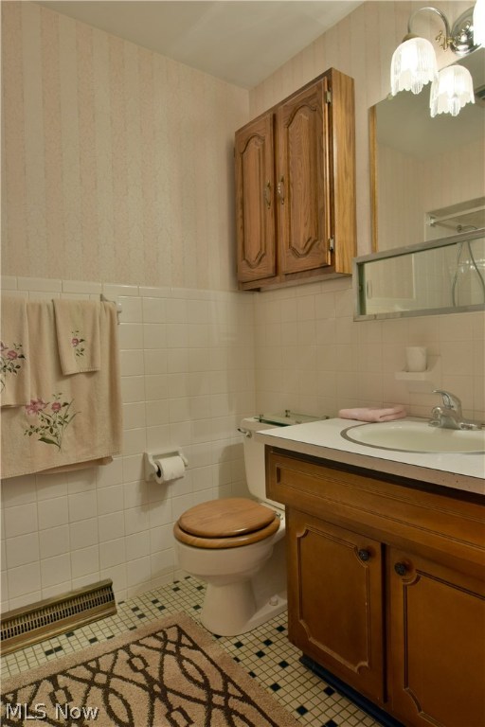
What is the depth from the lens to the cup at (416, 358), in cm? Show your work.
Opposite edges: (416, 346), (416, 372)
True size parallel to the image plane ≈ 8.9 cm
Apparent size = 372 − 346 = 26 px
Focal length ≈ 420 px
Depth = focal length × true size ÷ apparent size = 420 × 8.9 ÷ 26 = 143.8 cm
